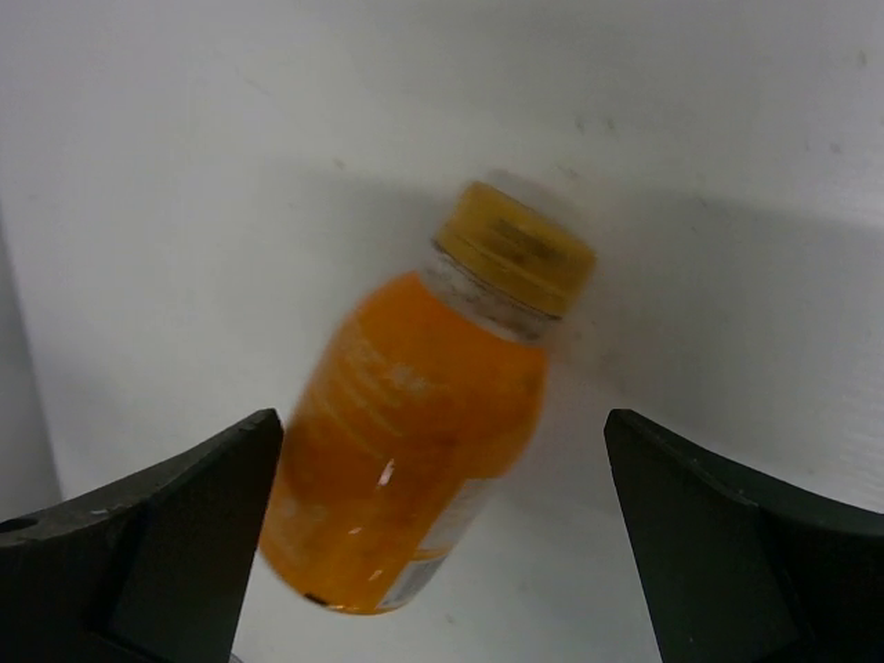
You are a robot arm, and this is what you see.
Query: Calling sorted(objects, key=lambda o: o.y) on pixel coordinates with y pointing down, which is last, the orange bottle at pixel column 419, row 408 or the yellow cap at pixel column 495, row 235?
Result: the orange bottle
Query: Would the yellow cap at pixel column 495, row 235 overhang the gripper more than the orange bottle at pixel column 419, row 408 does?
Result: no
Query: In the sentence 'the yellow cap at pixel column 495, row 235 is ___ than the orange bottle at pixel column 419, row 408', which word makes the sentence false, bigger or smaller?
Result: bigger
